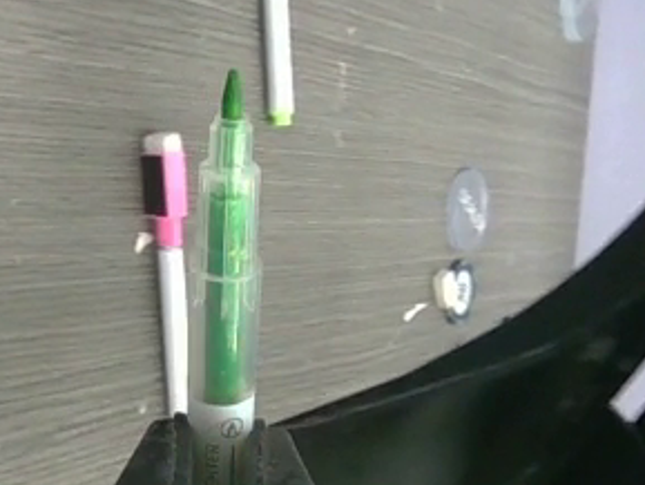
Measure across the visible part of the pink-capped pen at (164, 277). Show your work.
Physical size ≈ 10.1 cm
Edges: (163, 132), (166, 396)
Size in pixels = √((166 − 163)² + (396 − 132)²) = 264 px
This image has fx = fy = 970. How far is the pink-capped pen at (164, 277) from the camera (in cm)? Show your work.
Distance from the camera = focal length × physical size ÷ size in pixels = 970 × 10.1 ÷ 264 = 37.1 cm
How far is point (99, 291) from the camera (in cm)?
34.0
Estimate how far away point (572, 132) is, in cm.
73.2
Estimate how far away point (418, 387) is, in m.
0.20
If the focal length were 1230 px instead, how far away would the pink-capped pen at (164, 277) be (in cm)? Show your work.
Distance from the camera = focal length × physical size ÷ size in pixels = 1230 × 10.1 ÷ 264 = 47.1 cm
